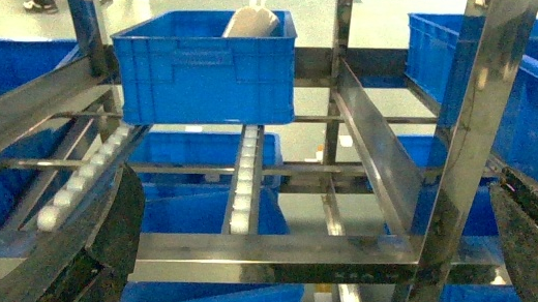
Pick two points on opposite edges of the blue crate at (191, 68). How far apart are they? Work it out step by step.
Actual span ~ 30.2 cm
Opposite edges: (120, 68), (293, 68)
Apparent span = 293 - 120 = 173 px
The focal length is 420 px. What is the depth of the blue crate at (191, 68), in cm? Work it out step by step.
Distance = focal length * actual span / apparent span = 420 * 30.2 / 173 = 73.3 cm
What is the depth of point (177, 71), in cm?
73.2
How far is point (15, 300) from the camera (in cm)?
6.8
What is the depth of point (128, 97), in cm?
75.4
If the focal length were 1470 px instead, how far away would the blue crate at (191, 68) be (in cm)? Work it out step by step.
Distance = focal length * actual span / apparent span = 1470 * 30.2 / 173 = 256.6 cm
